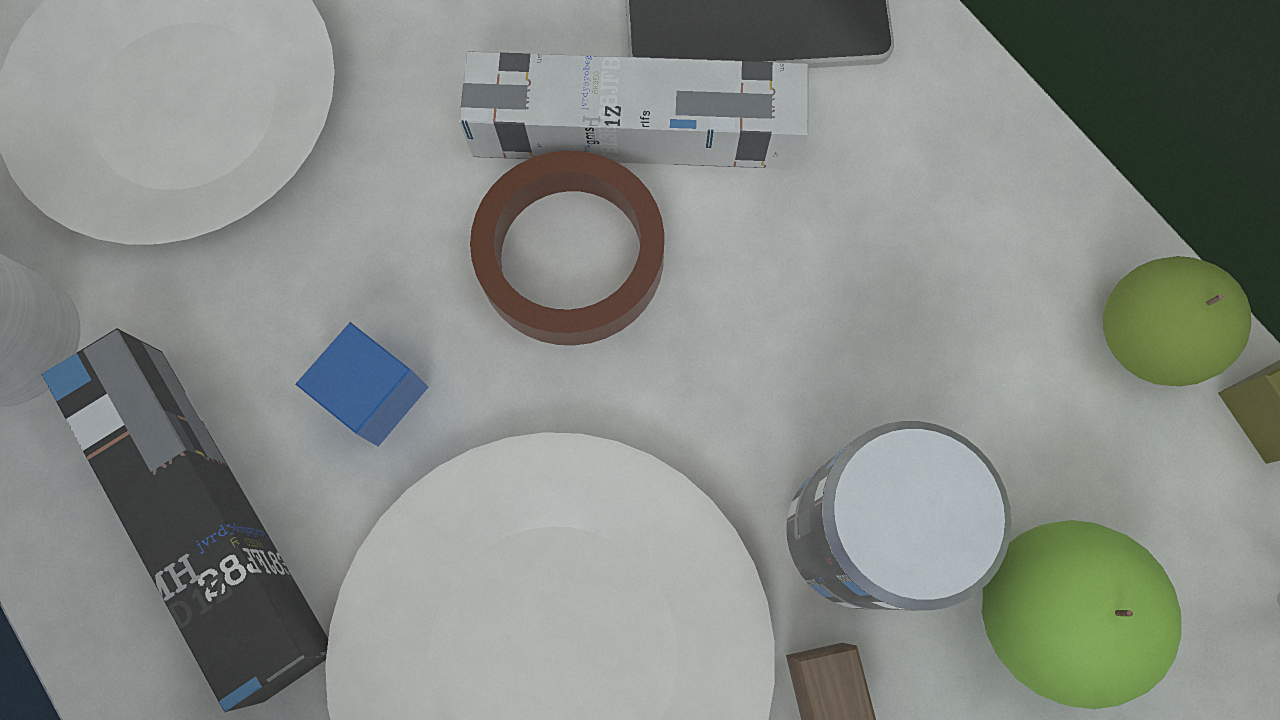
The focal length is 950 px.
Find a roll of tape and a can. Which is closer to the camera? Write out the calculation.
Roll of tape: pixel (548, 182), depth ~ 50.7 cm
Can: pixel (901, 520), depth ~ 36.7 cm
Depths: 36.7 < 50.7
Answer: can
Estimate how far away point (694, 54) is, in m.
0.533
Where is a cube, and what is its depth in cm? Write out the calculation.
Pixel: (362, 385)
Edges: (323, 352), (402, 417)
Size in the image = sqrt((402 - 323)**2 + (417 - 352)**2) = 102 px
Actual size ~ 5.0 cm
Depth = focal length * actual size / size in the image = 950 * 5.0 / 102 = 46.6 cm
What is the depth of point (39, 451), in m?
0.489
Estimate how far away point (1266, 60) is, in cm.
60.5
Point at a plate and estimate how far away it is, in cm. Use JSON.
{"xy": [162, 111], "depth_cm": 53.3}
